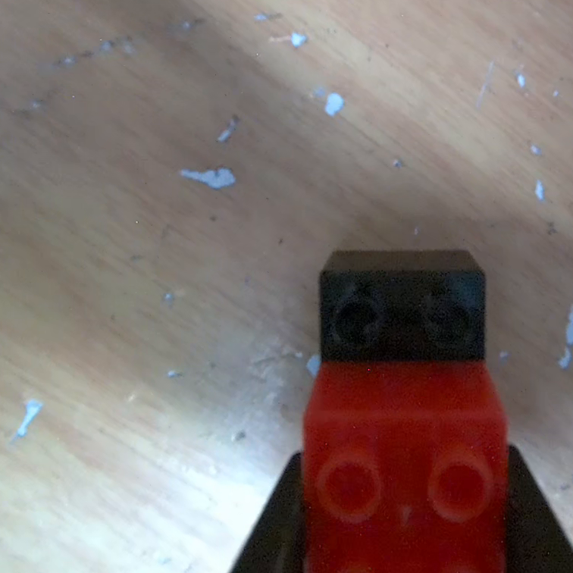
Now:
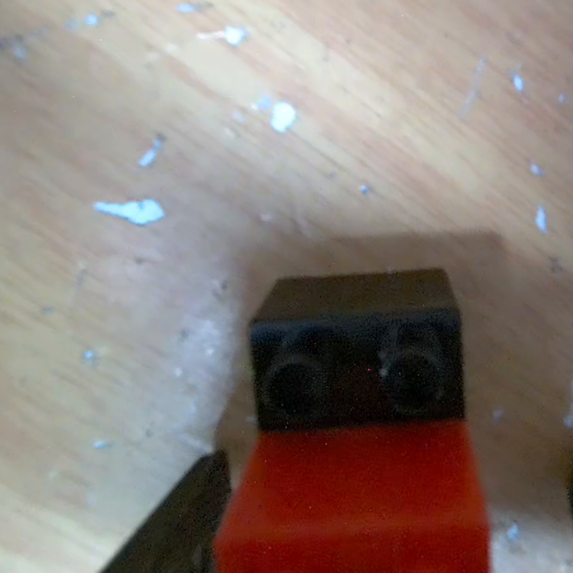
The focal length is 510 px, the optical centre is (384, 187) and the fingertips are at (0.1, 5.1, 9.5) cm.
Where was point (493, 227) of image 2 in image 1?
[500, 197]
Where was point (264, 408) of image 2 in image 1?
[327, 338]
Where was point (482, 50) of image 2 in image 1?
[492, 54]
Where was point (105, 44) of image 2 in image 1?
[196, 44]
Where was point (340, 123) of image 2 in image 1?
[379, 109]
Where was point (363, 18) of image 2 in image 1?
[399, 27]
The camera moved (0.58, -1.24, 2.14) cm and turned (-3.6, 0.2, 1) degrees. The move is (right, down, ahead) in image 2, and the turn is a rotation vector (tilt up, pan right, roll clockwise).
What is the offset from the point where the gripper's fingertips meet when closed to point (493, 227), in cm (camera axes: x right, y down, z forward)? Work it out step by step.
Same point in image 1: (500, 197)
Lens distortion: small
Corrected for the turn = (500, 197) rotated by (3.6, -0.2, -1) degrees = (498, 163)
Parallax in y = 163 − 227 = -64 px
Pixels from centre = 163 − 187 = -24 px
Depth = (focal length × move down − pixels from centre × move ahead) ÷ parallax = (510 × (-1.24) − (-24) × 2.14) ÷ (-64) = (-632.4 − (-51.36)) ÷ (-64) = -581.04 ÷ (-64) = 9.1 cm
Right of the camera = (x − centre x) × depth ÷ focal length = (493 − 384) × 9.1 ÷ 510 = 1.9 cm
Down from the camera = (y − centre y) × depth ÷ focal length = (227 − 187) × 9.1 ÷ 510 = 0.7 cm
Offset = (right, down, depth) − fingertips = (1.9, 0.7, 9.1) − (0.1, 5.1, 9.5) = (1.8, -4.4, -0.4) cm
Is that point where the fingertips would close? no
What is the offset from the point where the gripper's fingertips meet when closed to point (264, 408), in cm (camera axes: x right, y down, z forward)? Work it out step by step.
Same point in image 1: (327, 338)
Lens distortion: small
Corrected for the turn = (327, 338) rotated by (3.6, -0.2, -1) degrees = (328, 305)
Parallax in y = 305 − 408 = -103 px
Pixels from centre = 305 − 187 = 118 px
Depth = (focal length × move down − pixels from centre × move ahead) ÷ parallax = (510 × (-1.24) − 118 × 2.14) ÷ (-103) = (-632.4 − 252.52) ÷ (-103) = -884.92 ÷ (-103) = 8.6 cm
Right of the camera ≈ -2.0 cm
Down from the camera ≈ 3.5 cm
Offset = (right, down, depth) − fingertips = (-2.0, 3.5, 8.6) − (0.1, 5.1, 9.5) = (-2.1, -1.6, -0.9) cm
Is that point where the fingertips would close? no
